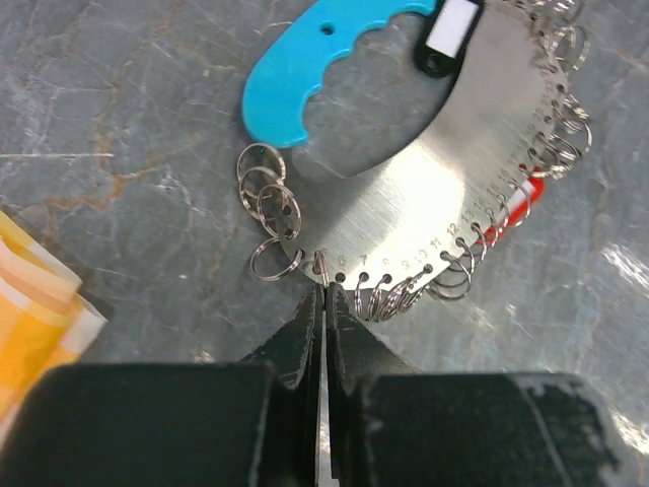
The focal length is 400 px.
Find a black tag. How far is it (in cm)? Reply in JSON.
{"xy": [458, 15], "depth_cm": 18.4}
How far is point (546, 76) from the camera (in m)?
0.187
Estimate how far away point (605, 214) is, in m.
0.199
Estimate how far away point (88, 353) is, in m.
0.153
